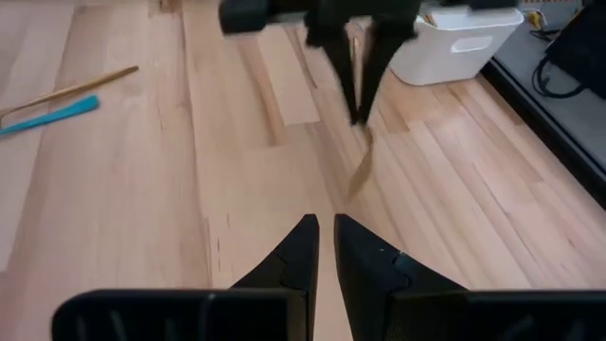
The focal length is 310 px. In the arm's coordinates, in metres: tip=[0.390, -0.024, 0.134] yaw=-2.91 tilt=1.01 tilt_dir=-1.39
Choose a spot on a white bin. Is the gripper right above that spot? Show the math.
White bin: pixel (455, 46)
Spot straight below the gripper: (296, 316)
Gap right in the image ≈ 0.171 m
Gap up in the image ≈ 0.273 m
Image right, in the arm's axes = (cos(yaw), sin(yaw)) = (cos(-2.91), sin(-2.91)) = (-0.973, -0.230)
Image up, in the arm's axes = (-sin(yaw), cos(yaw)) = (0.230, -0.973)
Move = gap right × image right + gap up × image up = 0.171 × (-0.973, -0.230) + 0.273 × (0.230, -0.973) = (-0.104, -0.305) m
Goal = tip + move = (0.390, -0.024) + (-0.104, -0.305) = (0.286, -0.329) m
Distance to move = √((-0.104)² + (-0.305)²) = 0.322 m
Lined up (within 0.02 m)? 0.322 ≥ 0.02, so no
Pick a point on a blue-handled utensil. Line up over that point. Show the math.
Blue-handled utensil: pixel (87, 104)
Spot straight below the gripper: (296, 316)
Gap right in the image ≈ -0.221 m
Gap up in the image ≈ 0.194 m
Image right, in the arm's axes = (cos(yaw), sin(yaw)) = (cos(-2.91), sin(-2.91)) = (-0.973, -0.230)
Image up, in the arm's axes = (-sin(yaw), cos(yaw)) = (0.230, -0.973)
Move = gap right × image right + gap up × image up = -0.221 × (-0.973, -0.230) + 0.194 × (0.230, -0.973) = (0.260, -0.138) m
Goal = tip + move = (0.390, -0.024) + (0.260, -0.138) = (0.650, -0.162) m
Distance to move = √(0.260² + (-0.138)²) = 0.294 m
Already lined up (within 0.02 m)? 0.294 ≥ 0.02, so no
